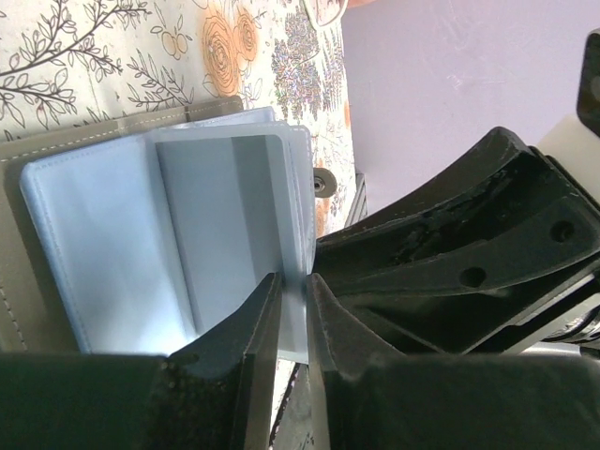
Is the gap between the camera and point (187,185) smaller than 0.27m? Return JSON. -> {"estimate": true}
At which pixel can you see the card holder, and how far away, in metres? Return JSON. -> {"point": [134, 244], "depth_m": 0.134}
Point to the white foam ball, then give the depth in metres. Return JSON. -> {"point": null, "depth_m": null}
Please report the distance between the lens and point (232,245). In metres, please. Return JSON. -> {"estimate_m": 0.153}
